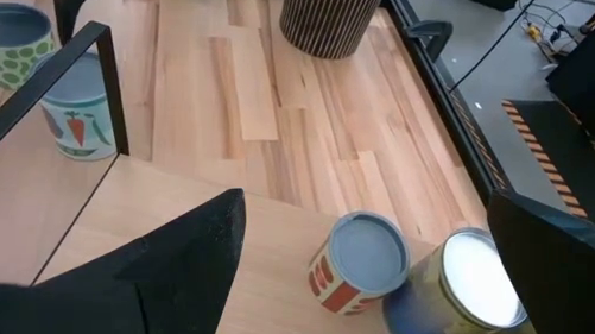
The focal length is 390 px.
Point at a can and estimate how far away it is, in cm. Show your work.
Location: (359, 263)
Endpoints: (320, 301), (394, 227)
Size in pixels = sqrt((394 - 320)^2 + (301 - 227)^2) = 105 px
Physical size: about 8.2 cm
Distance from the camera = focal length * physical size / size in pixels = 390 * 8.2 / 105 = 30.5 cm
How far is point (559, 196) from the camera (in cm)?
179.5
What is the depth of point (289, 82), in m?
0.52
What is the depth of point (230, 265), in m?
0.09
